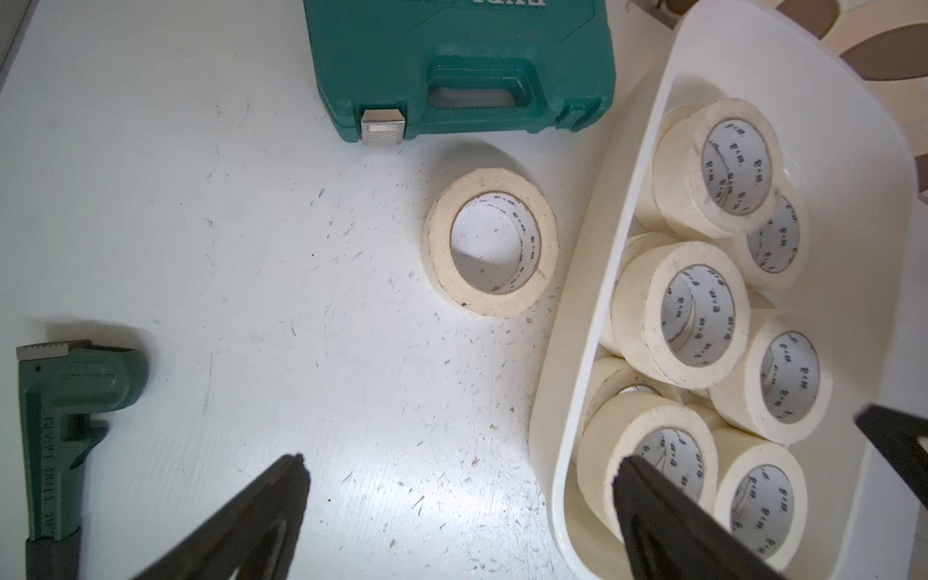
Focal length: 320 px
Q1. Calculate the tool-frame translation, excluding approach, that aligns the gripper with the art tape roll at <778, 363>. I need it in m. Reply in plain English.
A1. The alignment correction needed for the art tape roll at <778, 363> in gripper coordinates is 0.333 meters to the right and 0.131 meters down.

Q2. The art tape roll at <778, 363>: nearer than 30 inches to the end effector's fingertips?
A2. yes

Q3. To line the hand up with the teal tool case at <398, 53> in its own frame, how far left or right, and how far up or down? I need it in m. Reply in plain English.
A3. In the tool frame, pointing the fingers straight at the teal tool case at <398, 53> calls for a shift of 0.045 meters to the left and 0.124 meters up.

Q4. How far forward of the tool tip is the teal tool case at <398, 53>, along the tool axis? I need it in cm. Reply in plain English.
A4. For the fingertips to be even with the teal tool case at <398, 53>, the arm must advance 21.1 centimeters.

